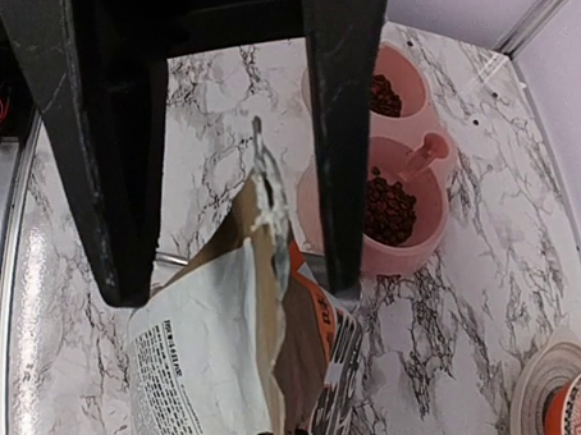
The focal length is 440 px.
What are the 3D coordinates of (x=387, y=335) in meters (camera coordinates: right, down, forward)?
(0.096, 0.116, 0.418)

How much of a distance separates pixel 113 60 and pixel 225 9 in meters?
0.04

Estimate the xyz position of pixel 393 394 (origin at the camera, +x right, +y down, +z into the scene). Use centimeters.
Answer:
(10.1, 17.0, 39.6)

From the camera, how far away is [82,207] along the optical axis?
0.225 feet

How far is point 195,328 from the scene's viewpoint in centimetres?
12.9

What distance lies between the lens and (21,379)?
0.30 metres

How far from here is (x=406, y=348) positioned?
0.42 m

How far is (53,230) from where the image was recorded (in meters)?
0.36

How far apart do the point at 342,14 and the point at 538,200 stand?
61.4 cm

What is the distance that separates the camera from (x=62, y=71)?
6.3 cm

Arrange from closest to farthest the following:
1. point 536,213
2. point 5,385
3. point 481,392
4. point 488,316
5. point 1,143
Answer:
point 5,385 < point 1,143 < point 481,392 < point 488,316 < point 536,213

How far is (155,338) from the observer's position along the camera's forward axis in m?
0.15

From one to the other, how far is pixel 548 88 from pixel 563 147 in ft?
0.36

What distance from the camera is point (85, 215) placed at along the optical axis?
0.07 m

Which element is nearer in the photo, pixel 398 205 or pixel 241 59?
pixel 398 205

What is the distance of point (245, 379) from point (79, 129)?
0.250 ft

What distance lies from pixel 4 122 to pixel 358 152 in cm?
44.1

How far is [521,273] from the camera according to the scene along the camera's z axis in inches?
19.86

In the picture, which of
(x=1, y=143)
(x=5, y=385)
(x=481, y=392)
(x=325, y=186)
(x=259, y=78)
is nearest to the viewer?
(x=325, y=186)

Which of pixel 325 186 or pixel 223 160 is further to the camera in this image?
pixel 223 160

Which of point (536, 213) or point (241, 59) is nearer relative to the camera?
point (241, 59)

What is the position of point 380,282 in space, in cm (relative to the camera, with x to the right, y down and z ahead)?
(9.2, 6.5, 43.9)
